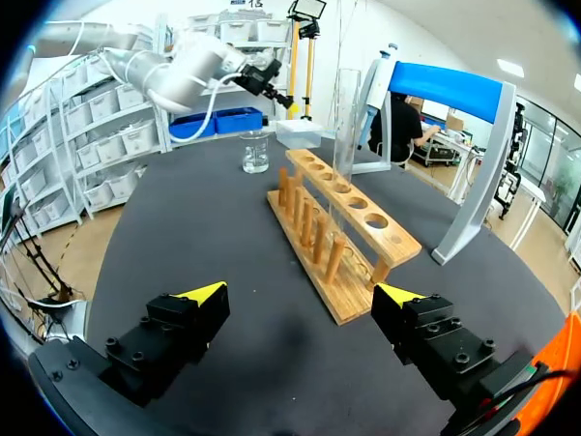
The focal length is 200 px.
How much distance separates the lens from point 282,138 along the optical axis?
1.978 feet

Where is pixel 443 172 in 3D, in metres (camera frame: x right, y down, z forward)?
(2.444, -0.725, 2.548)

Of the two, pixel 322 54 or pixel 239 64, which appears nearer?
pixel 239 64

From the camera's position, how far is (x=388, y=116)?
385 mm

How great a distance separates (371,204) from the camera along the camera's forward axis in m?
0.189

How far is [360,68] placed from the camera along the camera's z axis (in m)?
2.119

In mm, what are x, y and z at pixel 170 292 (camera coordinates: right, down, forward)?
(-140, 86, 196)

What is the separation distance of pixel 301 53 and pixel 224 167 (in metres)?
2.202

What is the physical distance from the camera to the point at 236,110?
6.304ft

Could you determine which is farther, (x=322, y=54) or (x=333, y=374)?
(x=322, y=54)

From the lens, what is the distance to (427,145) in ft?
8.188

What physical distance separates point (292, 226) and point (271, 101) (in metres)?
2.286

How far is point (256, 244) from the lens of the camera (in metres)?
0.266

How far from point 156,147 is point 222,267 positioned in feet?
5.876

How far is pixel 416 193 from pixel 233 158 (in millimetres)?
461

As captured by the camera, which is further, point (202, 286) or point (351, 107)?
point (202, 286)

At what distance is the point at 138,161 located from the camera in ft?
5.448
